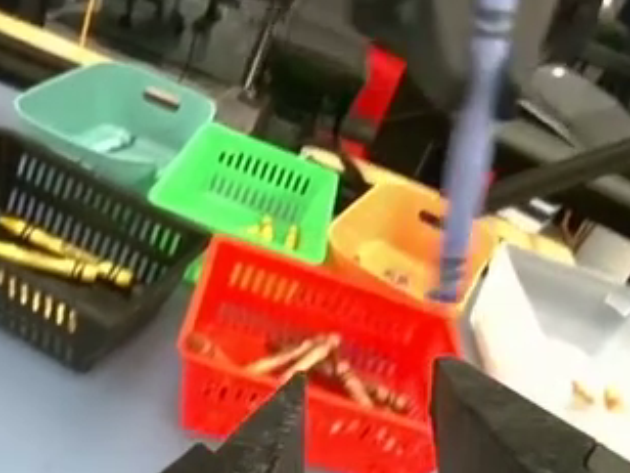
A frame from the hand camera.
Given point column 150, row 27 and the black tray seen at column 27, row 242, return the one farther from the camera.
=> point column 150, row 27
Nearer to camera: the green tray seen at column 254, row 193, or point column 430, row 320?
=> point column 430, row 320
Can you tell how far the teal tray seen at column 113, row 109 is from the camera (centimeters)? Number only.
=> 55.2
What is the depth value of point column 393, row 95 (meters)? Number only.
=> 0.907
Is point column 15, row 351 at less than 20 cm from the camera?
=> No.
